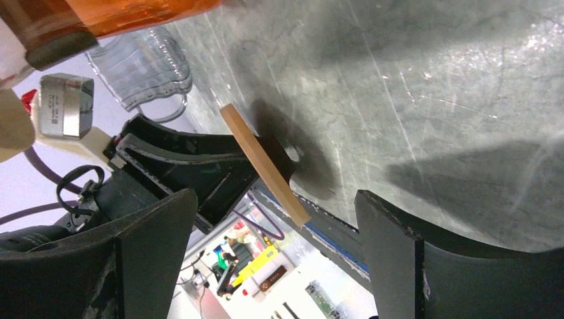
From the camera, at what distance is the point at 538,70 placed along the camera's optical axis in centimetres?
6.7

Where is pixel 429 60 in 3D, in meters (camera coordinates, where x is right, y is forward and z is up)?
(0.044, 0.088, 0.030)

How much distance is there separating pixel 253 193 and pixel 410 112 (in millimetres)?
516

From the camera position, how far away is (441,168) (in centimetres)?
11.2

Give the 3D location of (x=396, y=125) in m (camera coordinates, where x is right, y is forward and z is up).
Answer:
(0.045, 0.119, 0.014)

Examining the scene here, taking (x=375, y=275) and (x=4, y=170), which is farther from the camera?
(x=4, y=170)

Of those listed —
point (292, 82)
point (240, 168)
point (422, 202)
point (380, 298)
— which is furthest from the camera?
point (240, 168)

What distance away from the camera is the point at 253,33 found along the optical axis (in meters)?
0.173

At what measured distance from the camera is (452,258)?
0.063 m

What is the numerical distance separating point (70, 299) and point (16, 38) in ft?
0.372

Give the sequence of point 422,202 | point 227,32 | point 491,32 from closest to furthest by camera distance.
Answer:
1. point 491,32
2. point 422,202
3. point 227,32

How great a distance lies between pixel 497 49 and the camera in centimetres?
7.1

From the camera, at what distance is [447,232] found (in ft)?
0.285

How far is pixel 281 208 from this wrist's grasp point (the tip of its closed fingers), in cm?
29.9

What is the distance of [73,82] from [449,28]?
232 millimetres

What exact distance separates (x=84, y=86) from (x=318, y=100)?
6.92 inches

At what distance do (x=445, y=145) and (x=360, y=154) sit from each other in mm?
56

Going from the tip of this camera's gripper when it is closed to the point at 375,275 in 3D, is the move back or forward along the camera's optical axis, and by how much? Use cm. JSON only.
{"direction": "back", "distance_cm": 3.3}

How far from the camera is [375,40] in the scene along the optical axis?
10.0cm

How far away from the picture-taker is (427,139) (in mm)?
110

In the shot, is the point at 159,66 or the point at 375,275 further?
the point at 159,66

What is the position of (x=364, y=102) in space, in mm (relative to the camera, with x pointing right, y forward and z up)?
(34, 127, 24)

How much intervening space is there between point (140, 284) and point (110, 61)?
315mm

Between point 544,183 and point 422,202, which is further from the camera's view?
point 422,202

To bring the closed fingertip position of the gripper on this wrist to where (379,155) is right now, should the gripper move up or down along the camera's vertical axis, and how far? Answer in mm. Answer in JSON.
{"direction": "up", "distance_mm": 20}

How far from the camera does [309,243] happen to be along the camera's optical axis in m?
0.441

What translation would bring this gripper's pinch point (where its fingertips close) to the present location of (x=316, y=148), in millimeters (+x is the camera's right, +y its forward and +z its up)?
(26, 51, 25)
